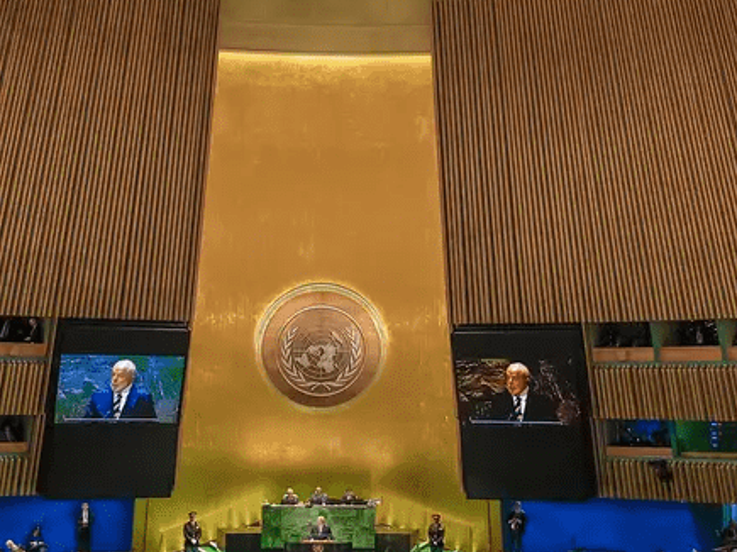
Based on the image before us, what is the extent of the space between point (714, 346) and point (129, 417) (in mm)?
9402

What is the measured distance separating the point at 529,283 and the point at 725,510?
640 cm

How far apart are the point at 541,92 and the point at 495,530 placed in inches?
346

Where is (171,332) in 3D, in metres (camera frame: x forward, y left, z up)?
(19.89, 3.23, -0.93)

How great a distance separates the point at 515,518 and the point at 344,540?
3.44 metres

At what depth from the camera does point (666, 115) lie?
19606 mm

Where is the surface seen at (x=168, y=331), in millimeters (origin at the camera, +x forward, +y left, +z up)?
(19888, 3287, -902)

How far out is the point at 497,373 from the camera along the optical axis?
2024 centimetres

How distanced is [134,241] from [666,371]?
8.85 m

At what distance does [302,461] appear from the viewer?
24.2m

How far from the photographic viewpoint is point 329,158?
24370 millimetres

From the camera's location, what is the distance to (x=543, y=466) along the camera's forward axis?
20114 mm

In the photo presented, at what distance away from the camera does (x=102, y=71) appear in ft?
63.7

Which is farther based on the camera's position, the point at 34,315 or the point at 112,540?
the point at 112,540

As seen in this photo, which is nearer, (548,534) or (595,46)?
(595,46)

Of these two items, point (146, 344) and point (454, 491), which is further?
point (454, 491)

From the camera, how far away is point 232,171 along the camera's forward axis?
952 inches

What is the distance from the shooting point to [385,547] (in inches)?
896

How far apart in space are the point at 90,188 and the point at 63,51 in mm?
2243

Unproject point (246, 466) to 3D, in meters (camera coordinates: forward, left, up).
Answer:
(24.05, 2.41, -3.74)

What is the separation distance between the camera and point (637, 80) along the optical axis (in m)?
19.8
